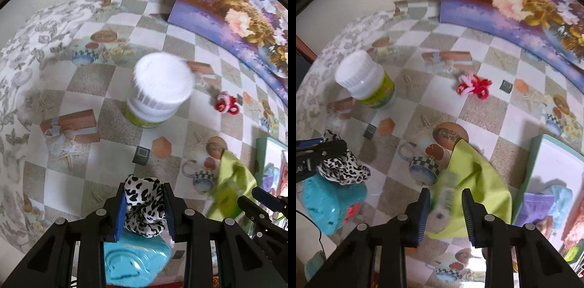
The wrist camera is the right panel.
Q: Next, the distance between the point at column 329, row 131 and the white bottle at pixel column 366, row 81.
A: Roughly 7.7 centimeters.
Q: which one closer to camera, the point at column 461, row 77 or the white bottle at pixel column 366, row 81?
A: Closer: the white bottle at pixel column 366, row 81
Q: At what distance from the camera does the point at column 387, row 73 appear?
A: I'd say 22.6 centimeters.
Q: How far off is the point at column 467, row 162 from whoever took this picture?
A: Roughly 18.4 centimeters from the viewpoint.
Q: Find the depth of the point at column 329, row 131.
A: The point at column 329, row 131 sits about 12.7 centimeters away.
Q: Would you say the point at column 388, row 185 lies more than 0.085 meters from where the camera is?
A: yes
